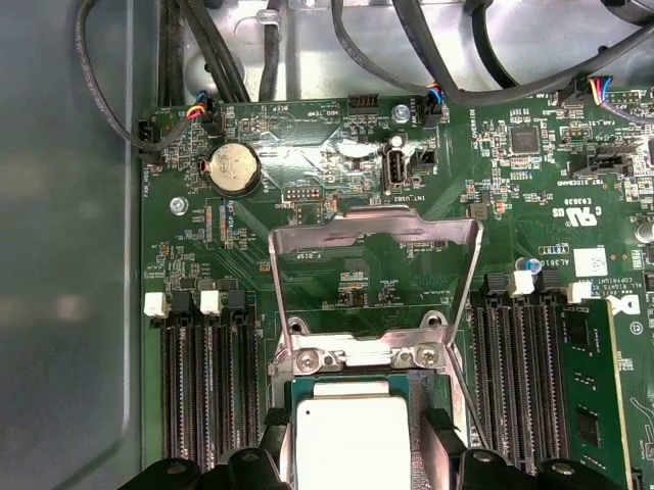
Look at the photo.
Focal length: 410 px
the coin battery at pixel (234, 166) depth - 6 inches
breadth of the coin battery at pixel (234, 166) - 1 inch
